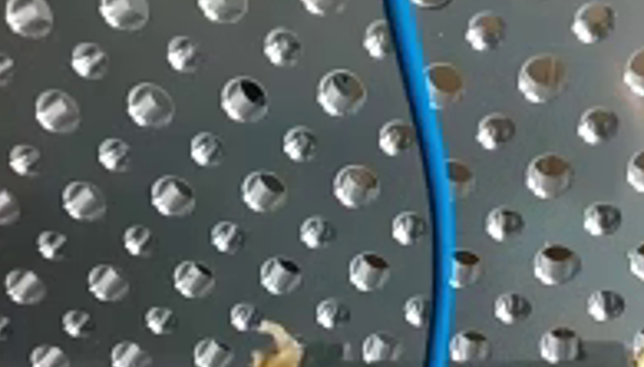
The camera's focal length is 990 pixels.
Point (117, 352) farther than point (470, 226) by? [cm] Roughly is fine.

3

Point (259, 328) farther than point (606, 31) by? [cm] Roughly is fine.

4

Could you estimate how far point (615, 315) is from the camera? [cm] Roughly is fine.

21

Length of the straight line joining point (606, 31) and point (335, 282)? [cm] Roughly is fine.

8

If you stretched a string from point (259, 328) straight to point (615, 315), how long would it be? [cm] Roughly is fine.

8

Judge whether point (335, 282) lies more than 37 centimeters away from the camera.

no

